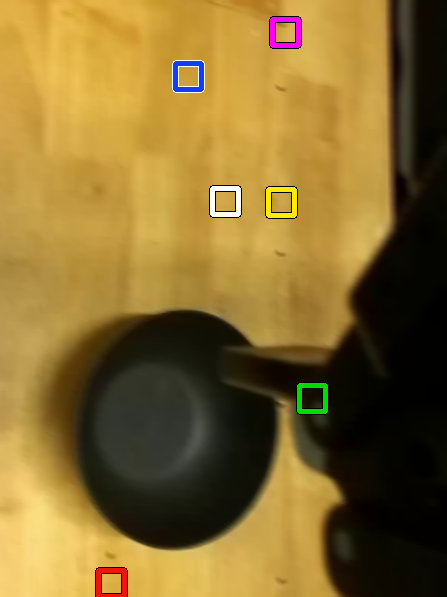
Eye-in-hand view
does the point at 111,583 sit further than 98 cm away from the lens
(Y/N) N
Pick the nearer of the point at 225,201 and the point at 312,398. the point at 312,398
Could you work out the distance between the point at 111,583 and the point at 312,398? 43.4 cm
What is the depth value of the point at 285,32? 60.7 cm
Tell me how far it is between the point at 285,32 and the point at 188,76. 11.2 cm
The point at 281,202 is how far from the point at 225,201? 5.6 cm
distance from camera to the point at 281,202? 59.4 cm
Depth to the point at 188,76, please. 55.3 cm
